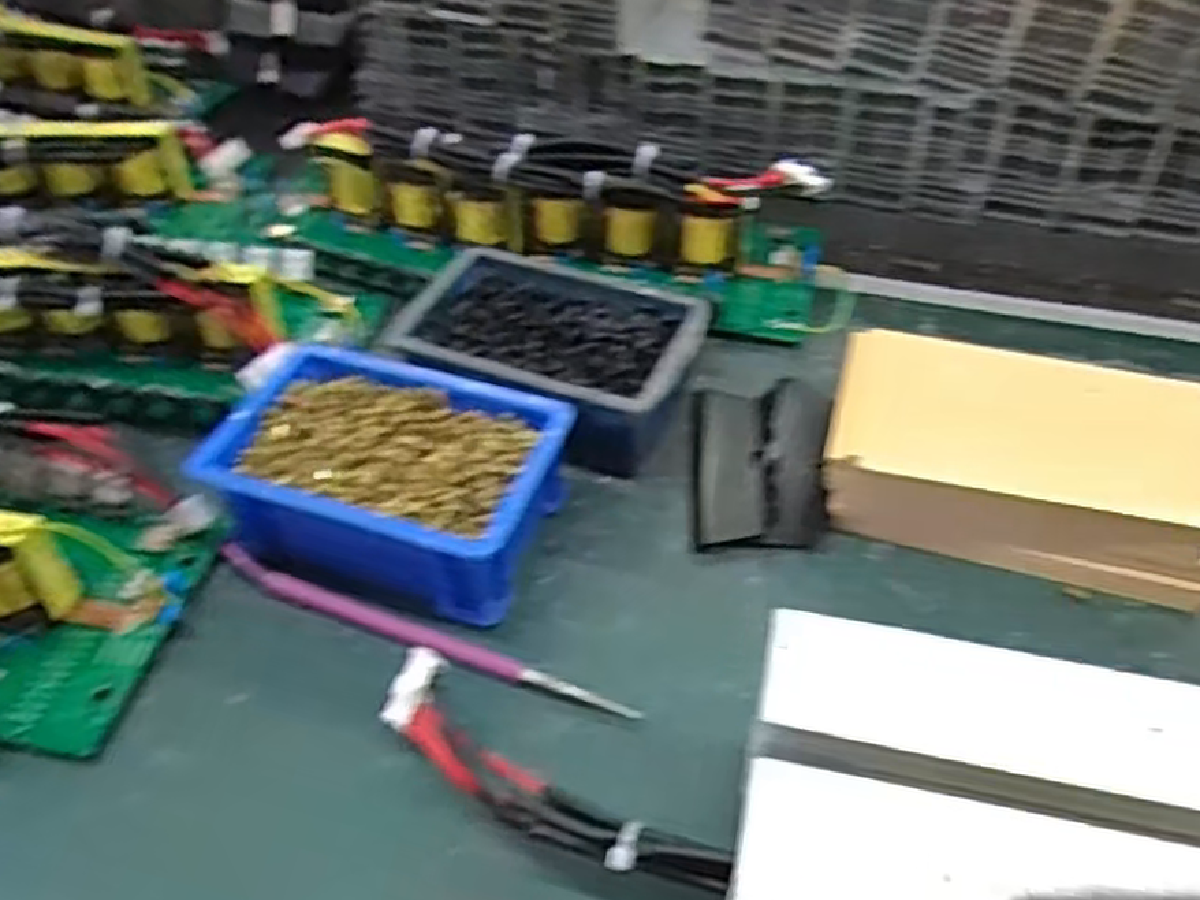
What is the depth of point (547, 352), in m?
0.507
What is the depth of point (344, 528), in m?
0.440
